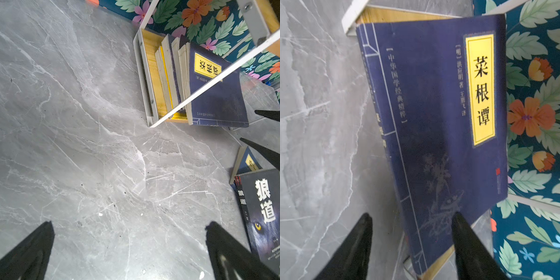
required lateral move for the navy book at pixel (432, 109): right
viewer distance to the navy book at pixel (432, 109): 13.8 centimeters
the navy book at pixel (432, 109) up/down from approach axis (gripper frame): 3.5 centimeters up
